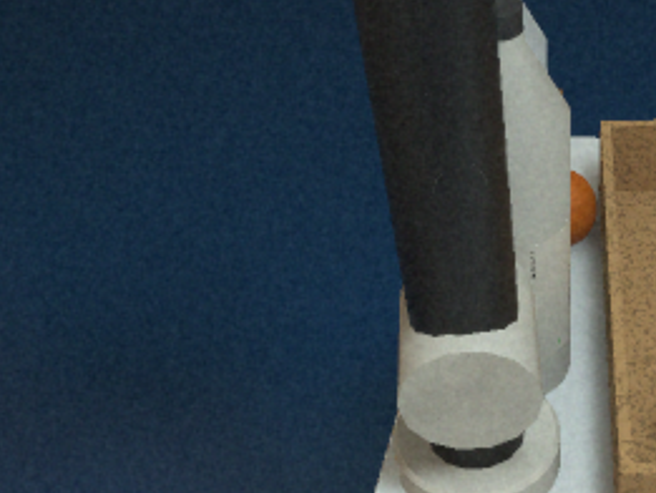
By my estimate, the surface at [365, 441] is 5.5 ft from the camera.
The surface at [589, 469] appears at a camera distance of 2.6 ft.
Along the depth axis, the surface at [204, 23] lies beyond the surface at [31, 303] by 2.3 ft.
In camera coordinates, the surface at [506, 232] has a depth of 2.1 ft.
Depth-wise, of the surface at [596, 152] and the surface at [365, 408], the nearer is the surface at [596, 152].
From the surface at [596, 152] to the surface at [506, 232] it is 1.5 ft.
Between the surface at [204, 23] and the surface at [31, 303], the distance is 3.2 ft.
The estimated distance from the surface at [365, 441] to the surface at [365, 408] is 0.2 ft.
